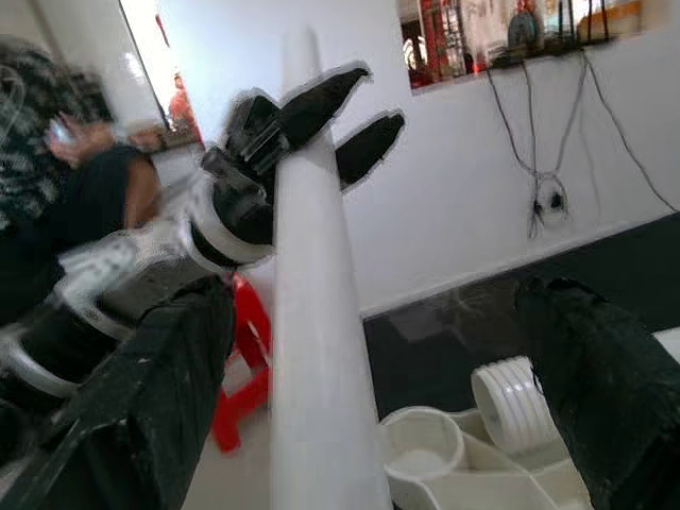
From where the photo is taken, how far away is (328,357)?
0.132 metres

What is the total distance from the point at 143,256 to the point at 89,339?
6.6 centimetres

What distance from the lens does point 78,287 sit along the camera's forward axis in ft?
0.849

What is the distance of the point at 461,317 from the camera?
435 mm

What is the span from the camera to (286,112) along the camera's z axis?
21.4 centimetres

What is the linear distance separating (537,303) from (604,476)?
0.034 m

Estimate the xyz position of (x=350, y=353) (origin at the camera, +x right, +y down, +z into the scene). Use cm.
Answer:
(0.3, 3.3, 13.6)

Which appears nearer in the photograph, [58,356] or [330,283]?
[330,283]

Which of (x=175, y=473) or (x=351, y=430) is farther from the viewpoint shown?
(x=351, y=430)

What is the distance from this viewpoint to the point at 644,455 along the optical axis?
0.204ft

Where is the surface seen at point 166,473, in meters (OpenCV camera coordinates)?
(-0.027, 0.035, 0.067)

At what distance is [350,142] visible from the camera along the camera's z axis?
0.864 ft

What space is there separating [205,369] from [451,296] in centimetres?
41.5

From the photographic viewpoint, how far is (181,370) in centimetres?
7.6

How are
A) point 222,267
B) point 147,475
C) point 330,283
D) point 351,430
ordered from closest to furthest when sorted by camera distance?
point 147,475 < point 351,430 < point 330,283 < point 222,267

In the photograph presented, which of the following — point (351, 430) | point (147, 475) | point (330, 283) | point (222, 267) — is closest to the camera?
point (147, 475)

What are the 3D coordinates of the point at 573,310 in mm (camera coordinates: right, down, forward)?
(45, 12, 84)

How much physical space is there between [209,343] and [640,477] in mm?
77

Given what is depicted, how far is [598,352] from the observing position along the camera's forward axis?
0.073 metres

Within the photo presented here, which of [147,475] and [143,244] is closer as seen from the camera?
[147,475]

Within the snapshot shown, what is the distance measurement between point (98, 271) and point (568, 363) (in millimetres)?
263

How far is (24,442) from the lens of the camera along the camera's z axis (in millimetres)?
260
